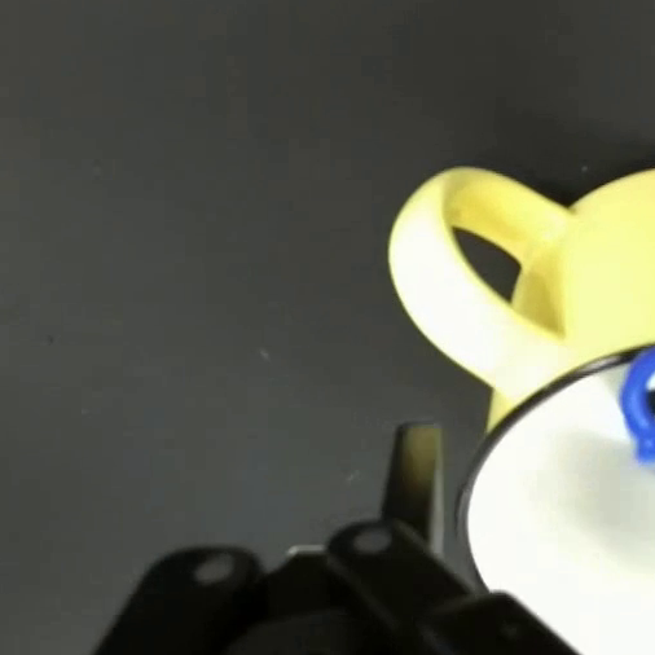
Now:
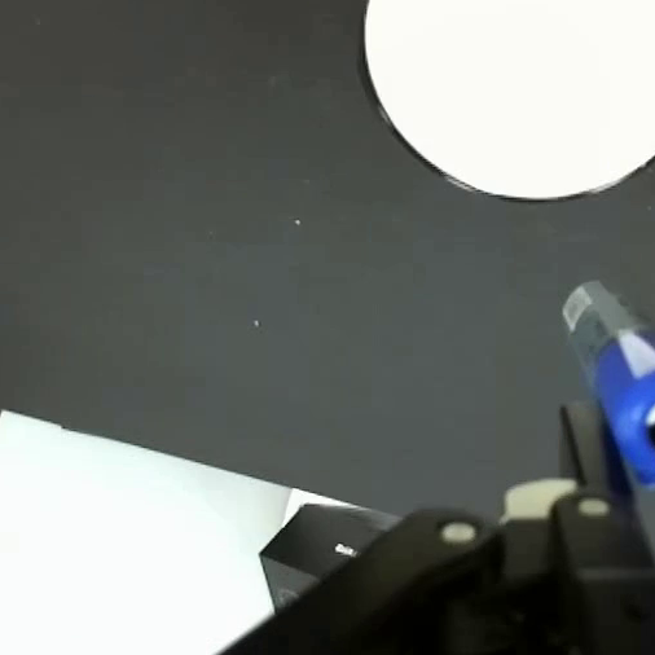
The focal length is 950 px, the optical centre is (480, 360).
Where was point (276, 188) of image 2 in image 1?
hidden
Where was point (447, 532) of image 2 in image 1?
on the gripper
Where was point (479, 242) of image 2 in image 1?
hidden
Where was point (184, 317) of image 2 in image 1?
out of view
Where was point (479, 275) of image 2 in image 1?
out of view
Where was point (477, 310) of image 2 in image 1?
out of view
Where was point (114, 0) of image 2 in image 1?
[175, 396]
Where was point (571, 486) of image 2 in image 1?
on the gripper
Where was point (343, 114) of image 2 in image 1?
hidden
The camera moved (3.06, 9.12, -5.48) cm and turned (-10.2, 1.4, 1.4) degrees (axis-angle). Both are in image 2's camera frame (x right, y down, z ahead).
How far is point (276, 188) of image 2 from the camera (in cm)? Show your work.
Match in image 1: hidden, so can't triangulate
Depth ≈ 39.8 cm
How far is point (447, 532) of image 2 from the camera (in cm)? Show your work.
Match in image 1: it moves with the camera, so can't triangulate
Depth ≈ 11.9 cm
